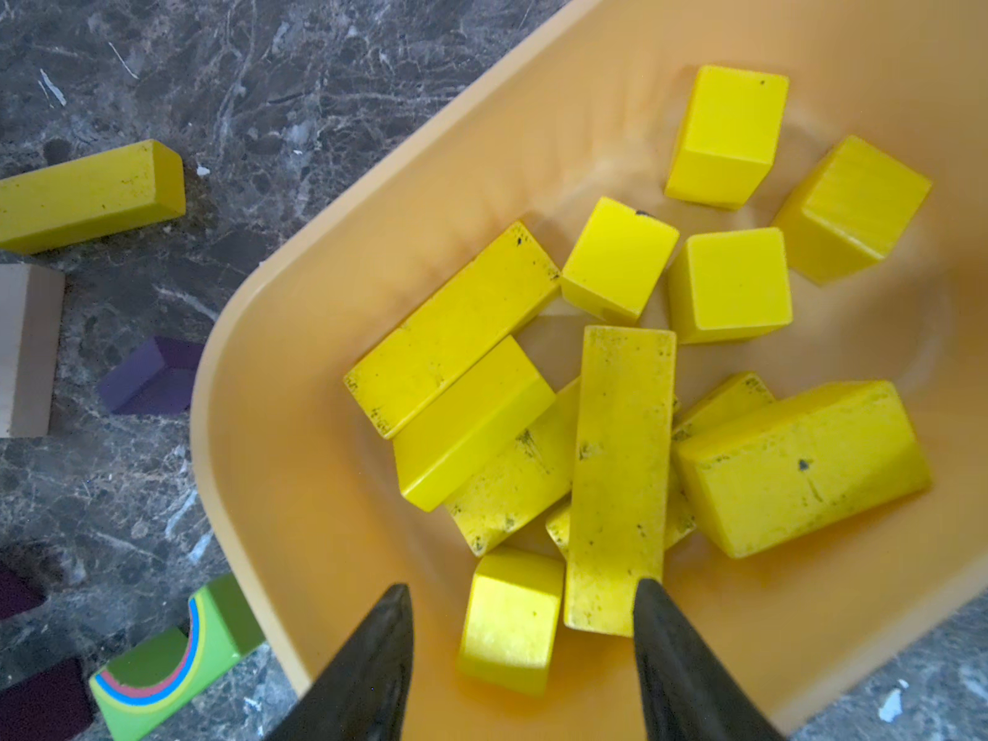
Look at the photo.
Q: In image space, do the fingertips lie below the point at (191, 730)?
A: no
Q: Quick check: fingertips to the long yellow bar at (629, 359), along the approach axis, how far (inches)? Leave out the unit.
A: 2.4
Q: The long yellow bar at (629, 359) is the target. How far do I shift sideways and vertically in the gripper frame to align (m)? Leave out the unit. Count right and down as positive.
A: [0.034, -0.030]
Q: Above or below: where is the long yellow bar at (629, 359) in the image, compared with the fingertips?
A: above
